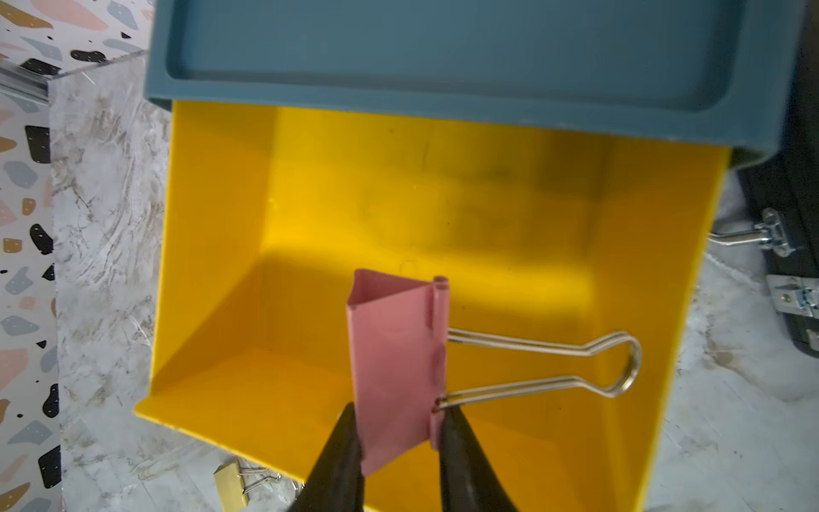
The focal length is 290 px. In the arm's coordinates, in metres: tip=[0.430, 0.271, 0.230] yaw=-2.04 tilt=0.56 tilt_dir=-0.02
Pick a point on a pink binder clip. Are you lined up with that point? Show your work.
Pink binder clip: at (395, 355)
Spot straight below the gripper: (405, 417)
Error right in the picture ≈ 0.003 m
Error up in the picture ≈ 0.024 m
Picture right, in the arm's axes = (cos(yaw), sin(yaw)) = (cos(-2.04), sin(-2.04)) = (-0.452, -0.892)
Picture up, in the arm's axes = (-sin(yaw), cos(yaw)) = (0.892, -0.452)
Move = error right * picture right + error up * picture up = 0.003 * (-0.452, -0.892) + 0.024 * (0.892, -0.452) = (0.020, -0.014) m
Target = tip + move = (0.430, 0.271) + (0.020, -0.014) = (0.450, 0.257) m
Length of the move = sqrt(0.020^2 + (-0.014)^2) = 0.024 m
Lined up (within 0.02 m)? 0.024 >= 0.02, so no
